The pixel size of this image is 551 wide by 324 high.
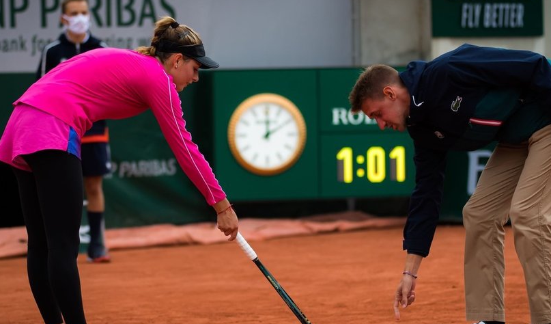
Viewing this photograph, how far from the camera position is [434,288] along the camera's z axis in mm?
14025

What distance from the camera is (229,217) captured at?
9.37 meters

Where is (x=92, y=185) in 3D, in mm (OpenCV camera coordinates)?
(-1555, 200, 17126)

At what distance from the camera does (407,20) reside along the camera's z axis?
24539mm

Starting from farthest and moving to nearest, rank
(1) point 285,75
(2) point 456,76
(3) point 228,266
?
(1) point 285,75 > (3) point 228,266 > (2) point 456,76

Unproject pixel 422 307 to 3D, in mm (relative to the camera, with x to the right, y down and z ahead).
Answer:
(918, 912, 12596)

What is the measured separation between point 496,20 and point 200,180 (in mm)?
14847

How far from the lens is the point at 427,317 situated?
11.9 m

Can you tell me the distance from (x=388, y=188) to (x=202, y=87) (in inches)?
88.3

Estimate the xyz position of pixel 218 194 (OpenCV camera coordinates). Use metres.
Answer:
(-0.26, 0.15, 9.38)

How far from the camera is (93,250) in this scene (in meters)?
17.7

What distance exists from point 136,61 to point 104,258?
854 centimetres

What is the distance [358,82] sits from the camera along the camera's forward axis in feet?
29.5

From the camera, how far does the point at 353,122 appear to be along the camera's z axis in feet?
69.2

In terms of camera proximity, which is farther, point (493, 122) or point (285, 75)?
point (285, 75)

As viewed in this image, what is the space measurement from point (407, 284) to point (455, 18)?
14.4 metres

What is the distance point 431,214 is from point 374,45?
49.1 ft

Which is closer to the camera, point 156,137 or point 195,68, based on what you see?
point 195,68

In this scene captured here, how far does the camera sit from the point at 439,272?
15549 mm

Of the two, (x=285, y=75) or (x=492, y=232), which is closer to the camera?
(x=492, y=232)

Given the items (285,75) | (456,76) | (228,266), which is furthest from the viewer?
(285,75)

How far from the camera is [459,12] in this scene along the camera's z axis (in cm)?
2348

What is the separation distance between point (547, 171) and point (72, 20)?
8144mm
